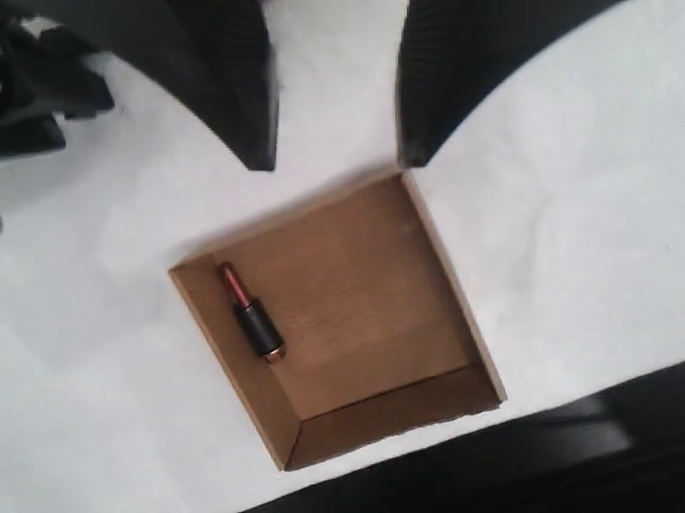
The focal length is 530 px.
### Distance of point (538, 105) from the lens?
30.8 cm

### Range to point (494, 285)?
34.5 cm

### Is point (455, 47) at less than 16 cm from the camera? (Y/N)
Y

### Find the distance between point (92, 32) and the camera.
6.7 cm

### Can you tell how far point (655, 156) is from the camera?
31.0 cm

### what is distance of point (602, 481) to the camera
38.3 cm

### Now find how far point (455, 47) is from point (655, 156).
29.4 cm

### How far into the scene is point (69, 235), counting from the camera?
36.2 cm

